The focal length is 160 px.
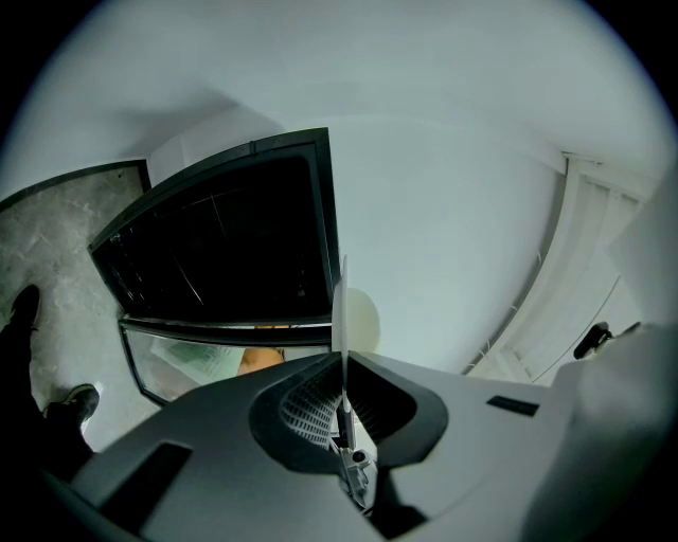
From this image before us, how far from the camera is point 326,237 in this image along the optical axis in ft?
0.86

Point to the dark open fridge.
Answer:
[233,242]

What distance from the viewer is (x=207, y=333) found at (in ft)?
1.06

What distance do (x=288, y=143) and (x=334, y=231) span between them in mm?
150

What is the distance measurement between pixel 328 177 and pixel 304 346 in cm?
33.0

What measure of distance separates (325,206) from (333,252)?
0.08 meters

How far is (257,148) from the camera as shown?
0.18 m

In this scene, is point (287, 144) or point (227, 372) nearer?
point (287, 144)

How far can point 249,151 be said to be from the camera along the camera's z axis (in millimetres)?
183

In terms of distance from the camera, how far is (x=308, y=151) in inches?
7.60

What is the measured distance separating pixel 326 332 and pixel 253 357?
0.49 m

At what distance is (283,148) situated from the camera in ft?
0.62

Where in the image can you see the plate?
(340, 302)

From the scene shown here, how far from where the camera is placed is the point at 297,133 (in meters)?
0.18

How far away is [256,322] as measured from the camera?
1.132ft

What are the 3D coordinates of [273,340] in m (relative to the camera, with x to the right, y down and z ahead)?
(-0.147, 0.149, 0.321)

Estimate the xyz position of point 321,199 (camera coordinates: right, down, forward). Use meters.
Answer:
(-0.030, -0.112, 0.230)
